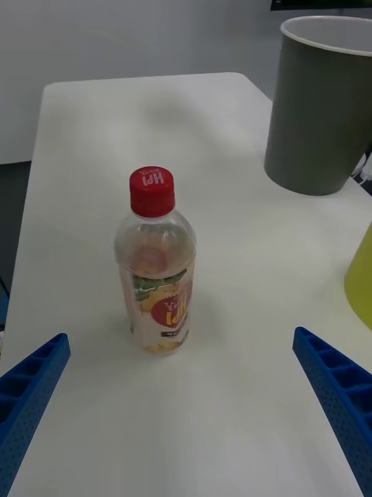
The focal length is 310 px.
<question>Planning a pinch grasp: is the bottle at (x=155, y=254) narrower than the 4 cm finger gap? True or false?</question>
<answer>False</answer>
<question>Planning a pinch grasp: is the red cap at (x=149, y=192) narrower than the 6 cm finger gap? True or false?</question>
<answer>True</answer>
<question>What is the distance between the camera and the bottle at (x=155, y=254)? In cm, please.</question>
<answer>22.4 cm</answer>
<question>Can you estimate how far the red cap at (x=149, y=192) is from the bottle at (x=155, y=254)? In cm, please.</question>
<answer>4.9 cm</answer>
